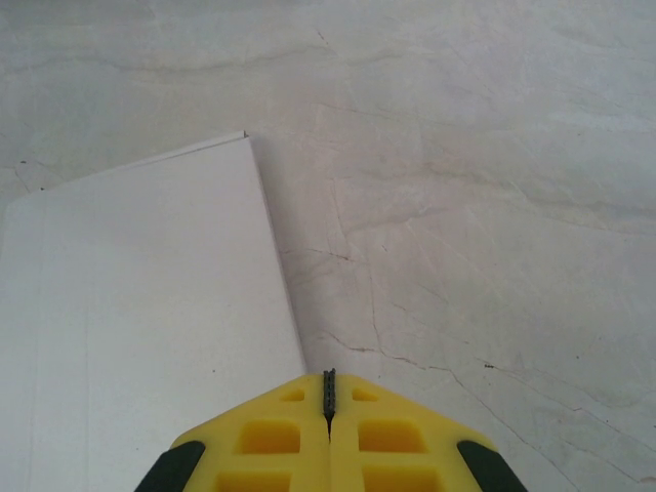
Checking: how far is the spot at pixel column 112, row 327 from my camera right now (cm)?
Relative to the camera, the spot at pixel column 112, row 327 sits at a depth of 20.5 cm.
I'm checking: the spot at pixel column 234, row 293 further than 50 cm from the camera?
No
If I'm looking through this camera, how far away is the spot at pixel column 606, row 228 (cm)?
The distance between the lens and the spot at pixel column 606, row 228 is 22.9 cm.
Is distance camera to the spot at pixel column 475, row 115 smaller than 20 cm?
No
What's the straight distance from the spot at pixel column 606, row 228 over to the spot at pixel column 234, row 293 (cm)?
Straight-line distance, the spot at pixel column 606, row 228 to the spot at pixel column 234, row 293: 21.2 cm.
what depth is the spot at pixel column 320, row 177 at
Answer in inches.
The z-distance from the camera to the spot at pixel column 320, row 177 is 10.5 in.
